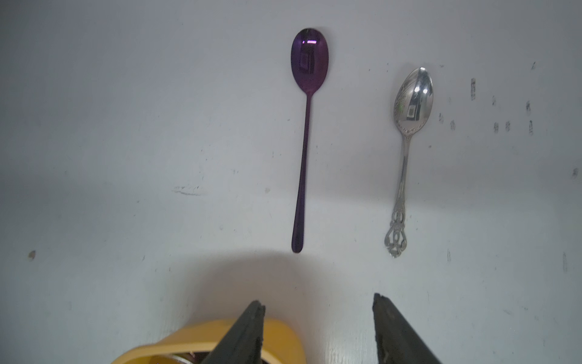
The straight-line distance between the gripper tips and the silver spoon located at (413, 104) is 20.7 centimeters.
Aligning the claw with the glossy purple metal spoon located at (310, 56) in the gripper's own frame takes 0.4 centimeters right and 10.8 centimeters up.
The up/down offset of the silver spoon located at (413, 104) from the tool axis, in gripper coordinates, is 6.7 centimeters up.
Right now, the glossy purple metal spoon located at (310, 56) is 21.6 centimeters from the gripper tips.
